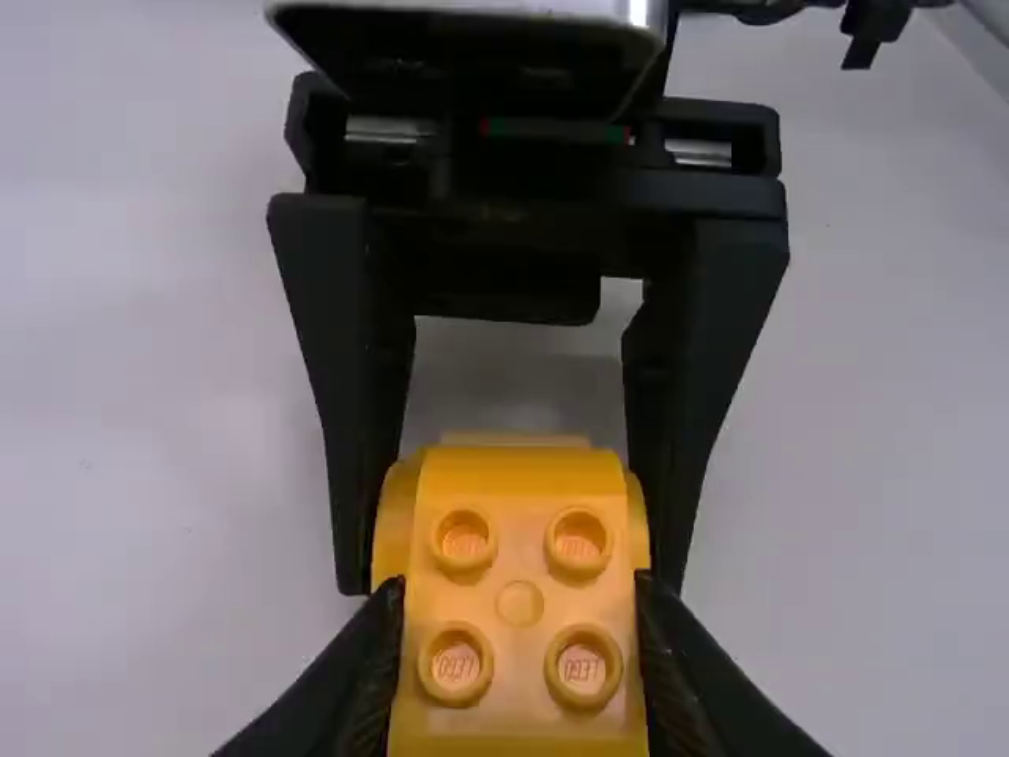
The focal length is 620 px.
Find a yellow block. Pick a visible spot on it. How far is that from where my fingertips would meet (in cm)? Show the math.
Where the fingertips would meet: pixel (521, 608), depth ≈ 9.5 cm
Yellow block: pixel (516, 544), depth ≈ 8.8 cm
Ahead = object depth - fingertip depth = 8.8 - 9.5 = -0.7 cm
Right of the fingertips ≈ -0.1 cm
Down from the fingertips ≈ -1.2 cm
Distance = √(ahead² + right² + down²) = √((-0.7)² + (-0.1)² + (-1.2)²) = 1.4 cm
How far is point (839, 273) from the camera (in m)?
0.226
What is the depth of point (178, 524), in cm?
15.2
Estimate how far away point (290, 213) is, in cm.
10.8
